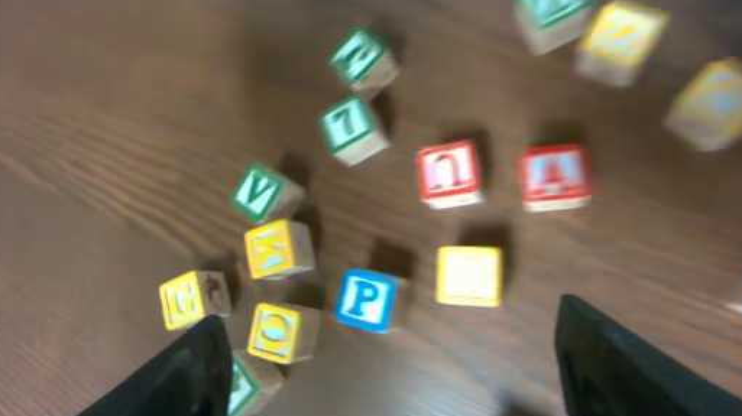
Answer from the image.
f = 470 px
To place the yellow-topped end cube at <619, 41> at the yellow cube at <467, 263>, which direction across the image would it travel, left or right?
Left.
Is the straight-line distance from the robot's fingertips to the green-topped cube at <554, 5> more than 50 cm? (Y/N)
N.
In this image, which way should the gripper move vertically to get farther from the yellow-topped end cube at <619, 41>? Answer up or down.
Down.
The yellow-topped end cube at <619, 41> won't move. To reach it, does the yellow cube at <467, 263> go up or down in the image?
Up.
